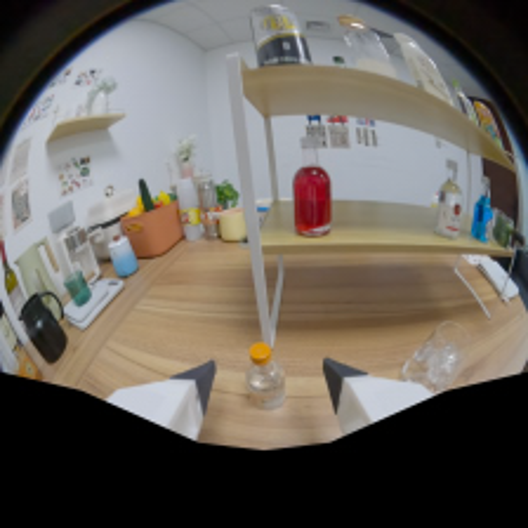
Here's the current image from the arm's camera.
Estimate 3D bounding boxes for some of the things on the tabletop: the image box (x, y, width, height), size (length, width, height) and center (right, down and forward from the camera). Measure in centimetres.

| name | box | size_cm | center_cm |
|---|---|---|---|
| clear bottle with orange cap | [245, 342, 40, 68] | [3.5, 2.5, 9.9] | [0.2, 11.9, 17.6] |

